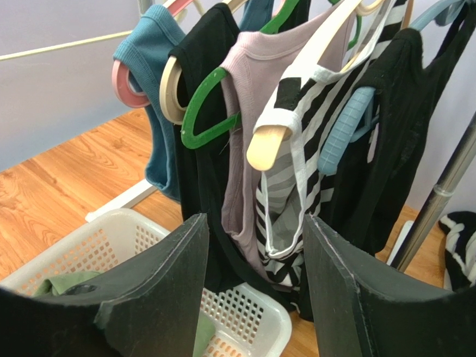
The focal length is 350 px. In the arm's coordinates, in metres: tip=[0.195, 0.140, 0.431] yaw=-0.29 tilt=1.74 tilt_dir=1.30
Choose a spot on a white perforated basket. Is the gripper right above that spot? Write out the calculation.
White perforated basket: at (251, 318)
Going straight down, the gripper lands: below the image
Gap right in the image ~ 0.021 m
Gap up in the image ~ 0.150 m
Image right, in the arm's axes = (cos(yaw), sin(yaw)) = (cos(-0.29), sin(-0.29)) = (0.958, -0.286)
Image up, in the arm's axes = (-sin(yaw), cos(yaw)) = (0.286, 0.958)
Move = gap right * image right + gap up * image up = 0.021 * (0.958, -0.286) + 0.150 * (0.286, 0.958) = (0.063, 0.138) m
New position = tip + move = (0.195, 0.140) + (0.063, 0.138) = (0.258, 0.278) m
Distance to move = sqrt(0.063**2 + 0.138**2) = 0.152 m
Lined up (within 0.02 m)? 0.152 >= 0.02, so no
